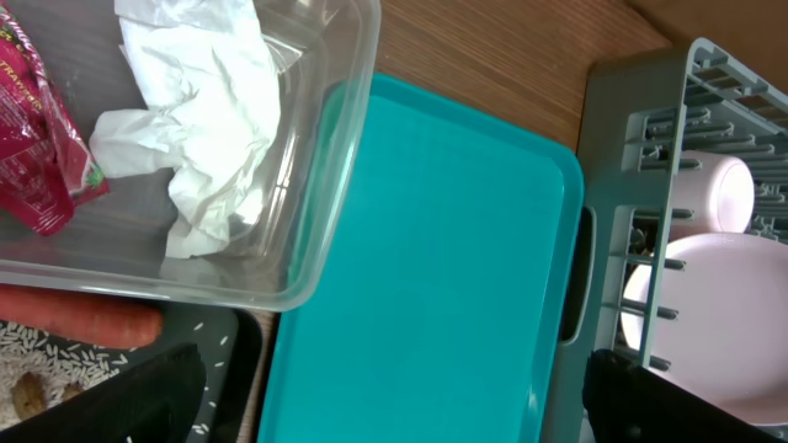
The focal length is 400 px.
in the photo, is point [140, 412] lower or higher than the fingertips Point [140, 412] is lower in the photo.
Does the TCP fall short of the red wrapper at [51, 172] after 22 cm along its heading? No
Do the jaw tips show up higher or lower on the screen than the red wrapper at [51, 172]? The jaw tips are lower in the image.
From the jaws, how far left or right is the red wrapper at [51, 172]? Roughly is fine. Just about 0.19 m left.
